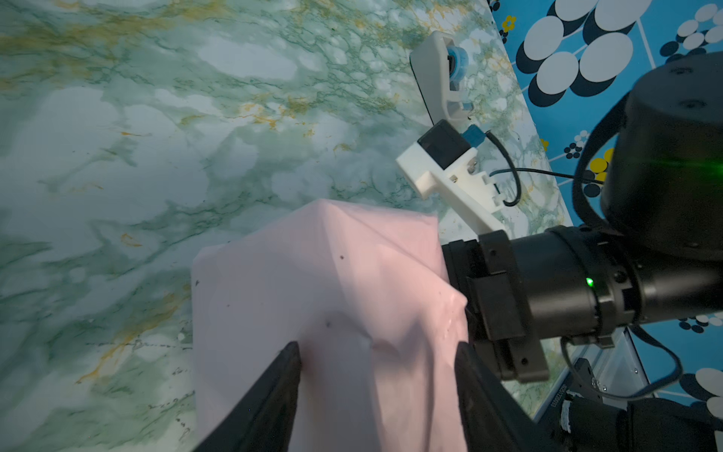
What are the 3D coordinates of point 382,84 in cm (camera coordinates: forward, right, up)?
(32.8, 0.6, 15.1)

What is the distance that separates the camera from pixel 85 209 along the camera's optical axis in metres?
0.159

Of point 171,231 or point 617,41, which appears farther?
point 617,41

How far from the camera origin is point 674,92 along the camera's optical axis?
3.75 inches

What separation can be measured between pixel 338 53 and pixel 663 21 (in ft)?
1.824

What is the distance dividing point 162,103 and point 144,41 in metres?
0.050

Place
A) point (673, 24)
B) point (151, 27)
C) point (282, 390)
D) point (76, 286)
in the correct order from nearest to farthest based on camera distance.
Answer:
point (282, 390)
point (76, 286)
point (151, 27)
point (673, 24)

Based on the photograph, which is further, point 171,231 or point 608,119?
point 171,231

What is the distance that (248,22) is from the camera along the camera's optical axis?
0.818ft

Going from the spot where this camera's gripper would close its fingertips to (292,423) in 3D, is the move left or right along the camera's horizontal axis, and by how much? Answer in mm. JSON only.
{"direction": "left", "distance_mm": 29}

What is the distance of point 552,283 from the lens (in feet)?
0.432

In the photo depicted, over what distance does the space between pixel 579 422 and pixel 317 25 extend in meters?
0.565

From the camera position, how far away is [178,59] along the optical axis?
0.208 metres

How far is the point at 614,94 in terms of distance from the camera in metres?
0.485

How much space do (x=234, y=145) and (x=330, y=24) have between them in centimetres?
19.4

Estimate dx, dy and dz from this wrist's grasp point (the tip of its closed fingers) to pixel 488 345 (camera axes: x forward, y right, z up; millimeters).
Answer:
(26, 53, -9)

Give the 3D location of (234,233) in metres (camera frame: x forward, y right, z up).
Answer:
(0.199, -0.112, -0.017)

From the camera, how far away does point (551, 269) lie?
0.441 feet

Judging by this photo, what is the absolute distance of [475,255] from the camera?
14.0 cm

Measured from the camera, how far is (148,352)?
0.158 m

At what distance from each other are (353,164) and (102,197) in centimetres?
19.2

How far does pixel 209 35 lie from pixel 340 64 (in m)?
0.130

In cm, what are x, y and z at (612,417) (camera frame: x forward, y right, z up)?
(31.0, 28.7, -23.9)

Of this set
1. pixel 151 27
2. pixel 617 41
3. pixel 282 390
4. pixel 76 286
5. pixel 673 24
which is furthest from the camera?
pixel 617 41

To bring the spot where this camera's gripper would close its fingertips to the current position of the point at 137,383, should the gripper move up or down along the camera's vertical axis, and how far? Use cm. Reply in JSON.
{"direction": "down", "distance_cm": 4.7}

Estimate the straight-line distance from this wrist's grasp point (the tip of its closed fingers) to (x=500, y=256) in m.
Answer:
0.071

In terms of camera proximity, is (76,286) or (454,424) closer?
(454,424)
